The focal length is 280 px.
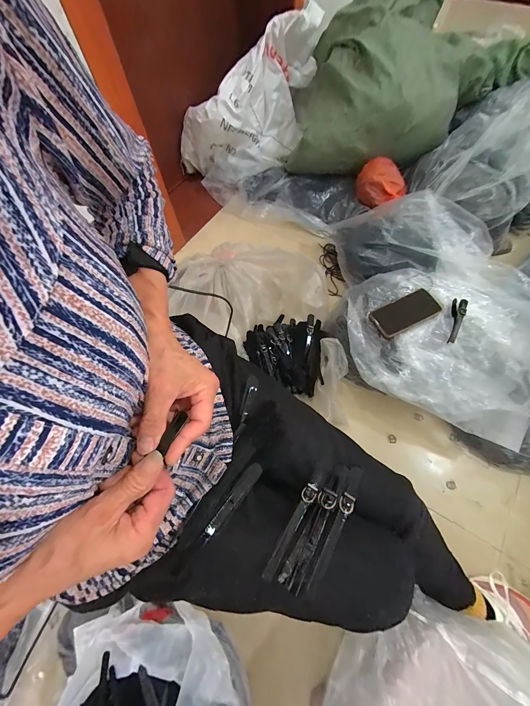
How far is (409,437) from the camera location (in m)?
0.73

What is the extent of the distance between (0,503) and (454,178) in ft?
4.52

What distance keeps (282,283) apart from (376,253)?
0.29 m

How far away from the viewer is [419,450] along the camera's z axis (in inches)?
28.39

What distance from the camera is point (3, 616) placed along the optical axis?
0.17 meters

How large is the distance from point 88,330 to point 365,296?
2.206 ft

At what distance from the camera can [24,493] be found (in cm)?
14.1

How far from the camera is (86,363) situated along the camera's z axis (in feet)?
0.51

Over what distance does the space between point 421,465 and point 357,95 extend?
1.35 metres

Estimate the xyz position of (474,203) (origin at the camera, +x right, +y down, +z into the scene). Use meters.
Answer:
(0.678, -0.484, 0.892)

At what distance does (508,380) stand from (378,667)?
0.55 meters

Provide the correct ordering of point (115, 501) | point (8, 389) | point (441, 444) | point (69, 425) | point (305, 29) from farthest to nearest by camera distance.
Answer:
point (305, 29) → point (441, 444) → point (115, 501) → point (69, 425) → point (8, 389)

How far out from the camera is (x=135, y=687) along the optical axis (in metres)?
0.45

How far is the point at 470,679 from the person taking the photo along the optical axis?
0.38 meters

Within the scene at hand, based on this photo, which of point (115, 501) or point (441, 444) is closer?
point (115, 501)

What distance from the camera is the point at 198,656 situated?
16.91 inches

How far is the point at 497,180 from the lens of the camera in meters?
0.88

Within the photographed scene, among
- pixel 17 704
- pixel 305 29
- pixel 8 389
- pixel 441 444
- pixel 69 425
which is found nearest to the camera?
pixel 8 389

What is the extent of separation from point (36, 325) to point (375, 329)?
671mm

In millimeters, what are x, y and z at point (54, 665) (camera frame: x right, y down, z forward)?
(-396, 588, 519)

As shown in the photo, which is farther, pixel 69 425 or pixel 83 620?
pixel 83 620

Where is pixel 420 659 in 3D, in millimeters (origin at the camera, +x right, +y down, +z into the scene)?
(222, 438, 395)
